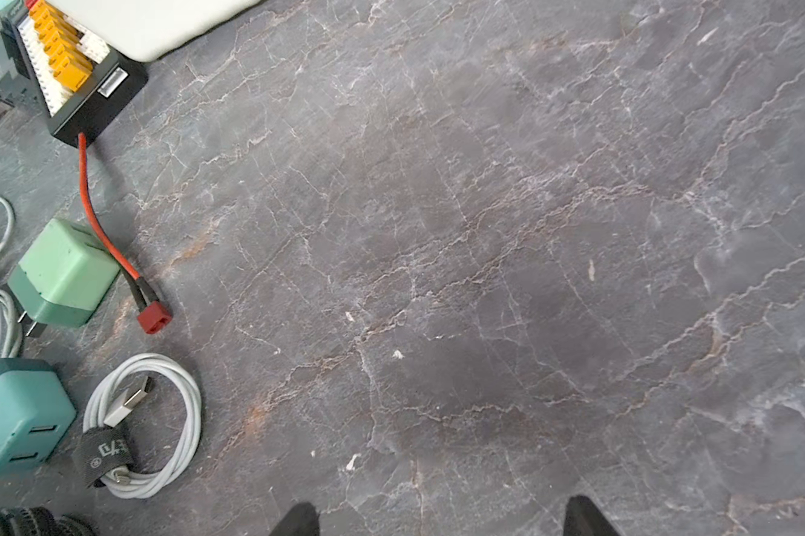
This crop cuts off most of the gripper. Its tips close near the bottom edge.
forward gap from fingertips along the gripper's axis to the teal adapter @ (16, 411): 101 mm.
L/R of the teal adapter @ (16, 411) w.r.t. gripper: Left.
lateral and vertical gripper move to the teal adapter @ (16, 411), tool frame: Left: 220 mm / down: 54 mm.
